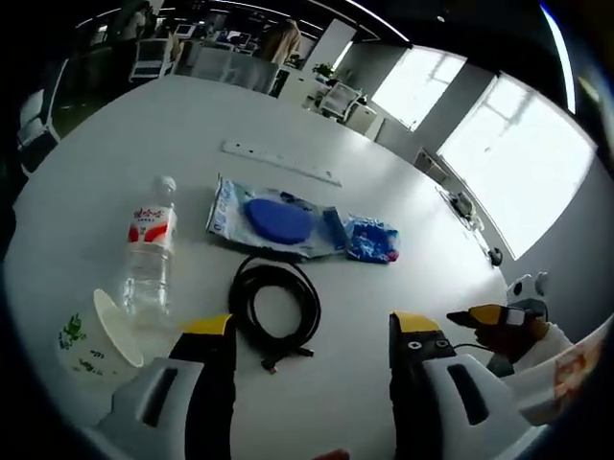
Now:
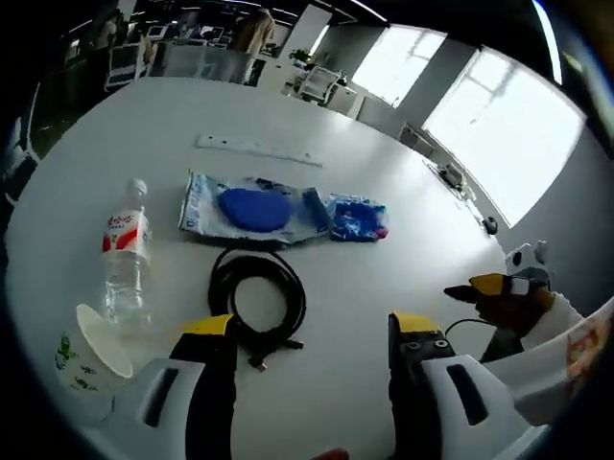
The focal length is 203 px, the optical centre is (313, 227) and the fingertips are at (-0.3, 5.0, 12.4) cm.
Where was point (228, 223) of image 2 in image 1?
[253, 231]
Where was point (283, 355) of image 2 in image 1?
[293, 361]
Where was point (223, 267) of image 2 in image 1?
[245, 273]
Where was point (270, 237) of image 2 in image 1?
[291, 249]
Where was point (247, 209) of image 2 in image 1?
[270, 220]
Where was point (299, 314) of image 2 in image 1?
[313, 324]
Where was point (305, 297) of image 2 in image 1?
[320, 309]
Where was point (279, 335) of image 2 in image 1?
[294, 343]
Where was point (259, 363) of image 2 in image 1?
[271, 366]
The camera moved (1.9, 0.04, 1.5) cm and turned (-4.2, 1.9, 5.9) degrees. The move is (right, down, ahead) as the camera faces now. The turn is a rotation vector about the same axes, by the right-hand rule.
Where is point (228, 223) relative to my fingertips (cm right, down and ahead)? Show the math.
In image 1: (253, 231)
Lens distortion: too large to triangulate
Depth ≈ 24.3 cm
Right of the camera ≈ -10.7 cm
Down from the camera ≈ -0.5 cm
From the fingertips = (right, down, depth) − fingertips = (-10.7, -0.5, 24.3) − (-0.3, 5.0, 12.4) = (-10.4, -5.5, 11.9) cm
Between the fingers? no
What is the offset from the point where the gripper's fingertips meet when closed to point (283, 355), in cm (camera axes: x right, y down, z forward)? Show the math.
In image 1: (293, 361)
Lens distortion: too large to triangulate
Depth ≈ 17.8 cm
Right of the camera ≈ -3.1 cm
Down from the camera ≈ 13.1 cm
From the fingertips = (right, down, depth) − fingertips = (-3.1, 13.1, 17.8) − (-0.3, 5.0, 12.4) = (-2.8, 8.1, 5.4) cm
Between the fingers? no
